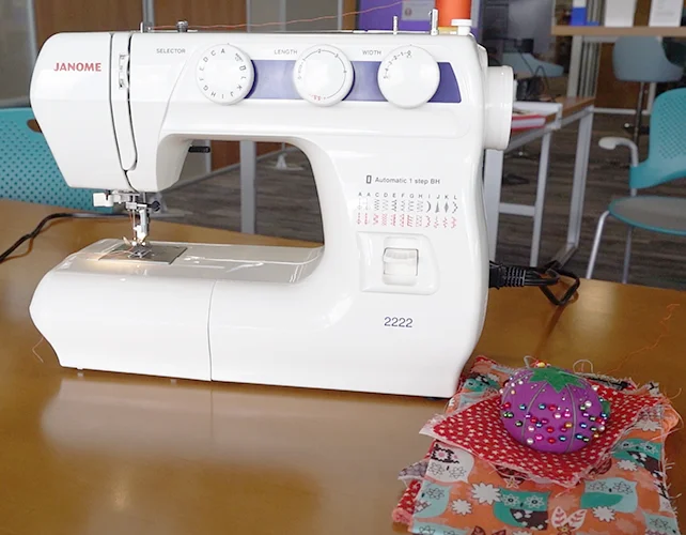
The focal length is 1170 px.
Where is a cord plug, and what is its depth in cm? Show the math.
Position in the image: (507, 276)
Edges: (488, 275), (526, 277)
Span in pixels = √((526 − 488)² + (277 − 275)²) = 38 px
Actual span ≈ 3.4 cm
Depth = focal length × actual span / span in pixels = 1170 × 3.4 / 38 = 104.7 cm
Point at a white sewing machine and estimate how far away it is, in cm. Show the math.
Position in the image: (363, 179)
Edges: (68, 183), (483, 213)
Span in pixels = √((483 − 68)² + (213 − 183)²) = 416 px
Actual span ≈ 32.9 cm
Depth = focal length × actual span / span in pixels = 1170 × 32.9 / 416 = 92.5 cm
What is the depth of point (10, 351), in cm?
98.6
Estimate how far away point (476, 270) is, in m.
0.911
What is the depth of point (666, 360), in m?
0.992
